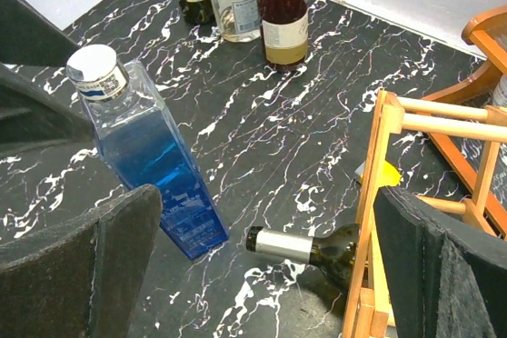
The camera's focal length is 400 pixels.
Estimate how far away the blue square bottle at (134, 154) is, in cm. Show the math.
Physical size ≈ 5.5 cm
Edges: (110, 167), (178, 132)
Size in the image = √((178 − 110)² + (167 − 132)²) = 76 px
Depth = focal length × physical size / size in the image = 400 × 5.5 / 76 = 28.9 cm
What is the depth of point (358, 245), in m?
0.335
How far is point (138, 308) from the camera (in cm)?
46.6
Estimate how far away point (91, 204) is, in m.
0.541
